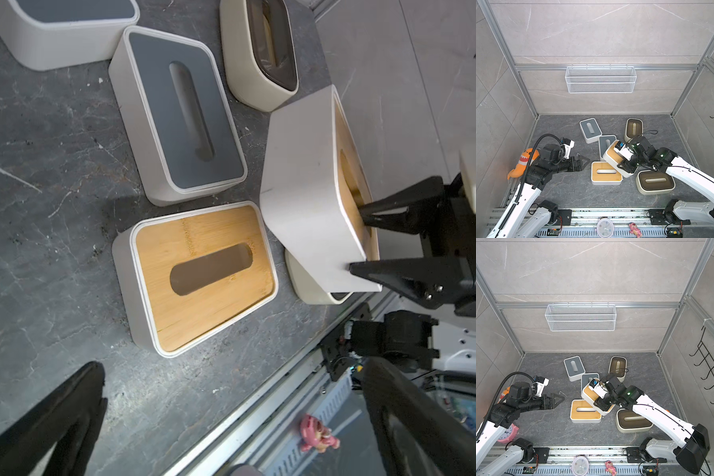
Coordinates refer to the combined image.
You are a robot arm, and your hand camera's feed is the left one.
From this vantage point, how far off is the flat bamboo box at pixel <201, 278>?

28.2 cm.

Guess the length of the flat bamboo box at pixel <201, 278>.

18.4 cm.

